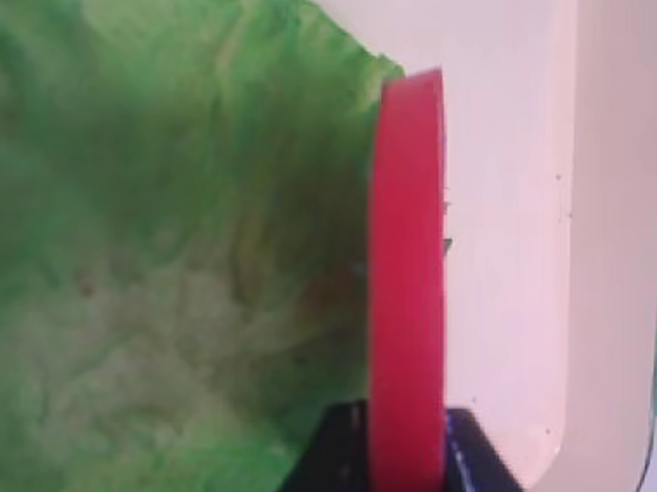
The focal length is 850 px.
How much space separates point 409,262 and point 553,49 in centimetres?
13.1

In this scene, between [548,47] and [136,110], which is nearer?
[136,110]

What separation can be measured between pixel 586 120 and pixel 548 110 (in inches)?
0.45

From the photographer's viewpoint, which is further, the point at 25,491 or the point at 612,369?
the point at 612,369

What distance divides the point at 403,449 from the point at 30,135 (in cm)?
7.1

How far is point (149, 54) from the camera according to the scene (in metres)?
0.13

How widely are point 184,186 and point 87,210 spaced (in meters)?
0.01

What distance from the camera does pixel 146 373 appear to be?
0.479 feet

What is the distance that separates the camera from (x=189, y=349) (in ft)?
0.49

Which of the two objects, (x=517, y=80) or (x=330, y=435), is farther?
(x=517, y=80)

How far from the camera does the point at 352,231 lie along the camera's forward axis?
0.15m

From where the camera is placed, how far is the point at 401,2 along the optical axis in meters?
0.17

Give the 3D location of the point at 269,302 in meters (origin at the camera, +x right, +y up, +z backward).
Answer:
(-0.010, -0.010, -0.152)

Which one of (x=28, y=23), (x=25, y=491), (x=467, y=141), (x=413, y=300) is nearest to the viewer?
(x=413, y=300)

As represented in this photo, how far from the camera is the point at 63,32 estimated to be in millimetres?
123

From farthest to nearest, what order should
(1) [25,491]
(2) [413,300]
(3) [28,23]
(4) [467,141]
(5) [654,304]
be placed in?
(5) [654,304], (4) [467,141], (1) [25,491], (3) [28,23], (2) [413,300]

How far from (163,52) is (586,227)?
131 mm

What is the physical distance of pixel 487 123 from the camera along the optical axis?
0.20m

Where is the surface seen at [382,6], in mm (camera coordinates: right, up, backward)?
(11, 49, -172)

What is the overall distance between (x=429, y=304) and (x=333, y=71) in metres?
0.07

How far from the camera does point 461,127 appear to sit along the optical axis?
193 mm

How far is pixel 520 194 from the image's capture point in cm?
21.0

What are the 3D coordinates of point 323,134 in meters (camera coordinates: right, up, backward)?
(-0.001, 0.019, -0.146)
